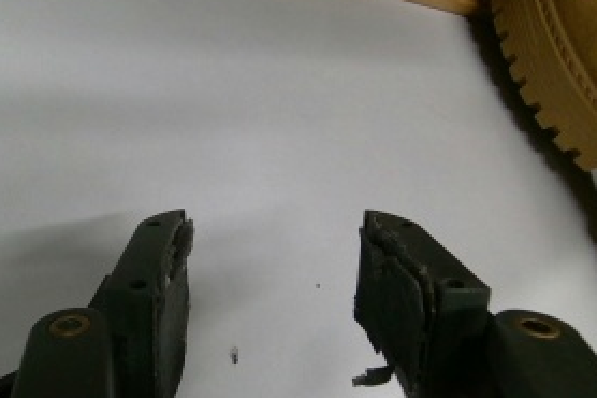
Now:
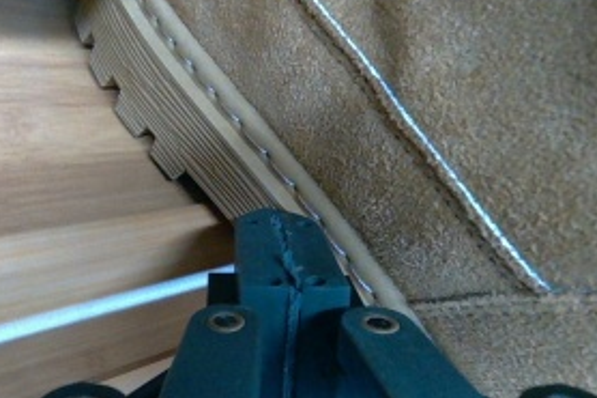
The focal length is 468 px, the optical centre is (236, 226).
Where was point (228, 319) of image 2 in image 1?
on the gripper
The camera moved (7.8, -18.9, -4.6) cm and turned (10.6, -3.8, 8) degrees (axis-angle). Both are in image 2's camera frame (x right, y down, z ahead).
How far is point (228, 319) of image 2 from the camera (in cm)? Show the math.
In image 1: it moves with the camera, so can't triangulate
Depth by eye ≈ 7.3 cm
